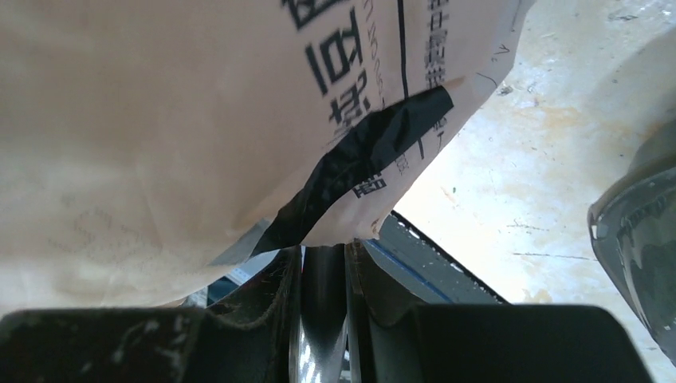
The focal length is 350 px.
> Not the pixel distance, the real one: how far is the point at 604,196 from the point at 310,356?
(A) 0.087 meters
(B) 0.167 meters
B
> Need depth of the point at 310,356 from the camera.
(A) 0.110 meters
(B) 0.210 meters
A
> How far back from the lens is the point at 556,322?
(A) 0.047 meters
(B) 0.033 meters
B
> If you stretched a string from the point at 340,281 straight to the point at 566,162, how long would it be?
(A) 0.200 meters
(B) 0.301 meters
A
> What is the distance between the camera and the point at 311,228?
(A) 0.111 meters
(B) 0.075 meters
A
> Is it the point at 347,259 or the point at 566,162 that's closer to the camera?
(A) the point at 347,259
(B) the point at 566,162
A
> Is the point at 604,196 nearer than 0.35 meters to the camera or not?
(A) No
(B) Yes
B
